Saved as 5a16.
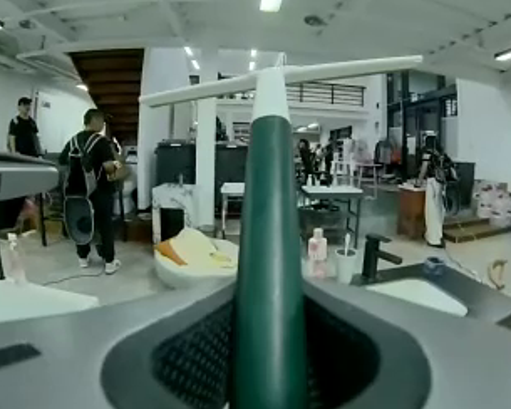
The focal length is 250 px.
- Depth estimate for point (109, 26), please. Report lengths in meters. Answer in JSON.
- {"result_m": 2.7}
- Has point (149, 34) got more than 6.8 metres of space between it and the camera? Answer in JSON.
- {"result": false}
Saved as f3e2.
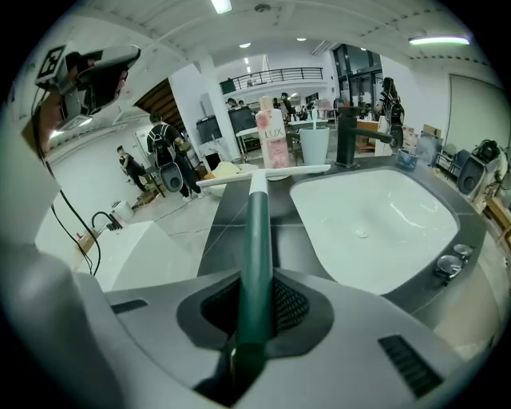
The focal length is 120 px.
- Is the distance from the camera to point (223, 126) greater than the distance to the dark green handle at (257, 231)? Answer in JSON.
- {"result": true}
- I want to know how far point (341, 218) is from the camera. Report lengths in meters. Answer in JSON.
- {"result_m": 0.2}
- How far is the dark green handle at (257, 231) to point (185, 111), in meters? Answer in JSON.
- {"result_m": 3.6}
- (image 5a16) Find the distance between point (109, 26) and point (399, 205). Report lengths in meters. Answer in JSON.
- {"result_m": 5.1}
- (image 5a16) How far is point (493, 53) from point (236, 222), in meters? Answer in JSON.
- {"result_m": 4.4}
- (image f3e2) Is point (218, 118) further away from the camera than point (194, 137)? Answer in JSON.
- {"result": false}
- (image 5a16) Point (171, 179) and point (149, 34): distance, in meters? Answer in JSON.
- {"result_m": 2.0}
